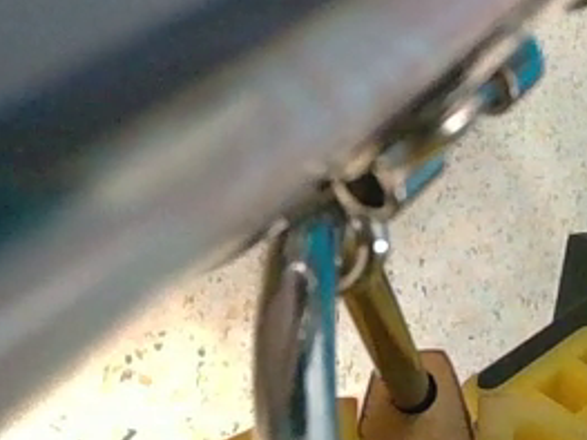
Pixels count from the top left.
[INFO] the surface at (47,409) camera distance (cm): 19.5
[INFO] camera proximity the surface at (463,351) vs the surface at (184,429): surface at (184,429)
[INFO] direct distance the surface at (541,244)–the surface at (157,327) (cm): 21.0
